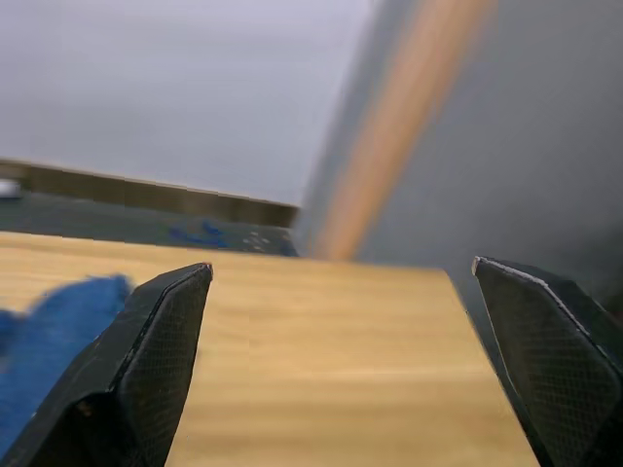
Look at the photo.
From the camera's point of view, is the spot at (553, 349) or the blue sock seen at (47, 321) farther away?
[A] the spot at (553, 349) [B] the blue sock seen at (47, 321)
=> B
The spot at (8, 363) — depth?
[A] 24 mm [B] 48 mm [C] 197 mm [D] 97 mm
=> C
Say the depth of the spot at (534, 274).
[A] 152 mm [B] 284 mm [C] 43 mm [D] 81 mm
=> D
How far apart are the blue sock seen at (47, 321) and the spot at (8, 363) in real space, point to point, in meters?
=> 0.026 m
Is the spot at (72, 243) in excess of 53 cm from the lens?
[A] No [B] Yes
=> A
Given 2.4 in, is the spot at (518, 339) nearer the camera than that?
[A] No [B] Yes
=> A
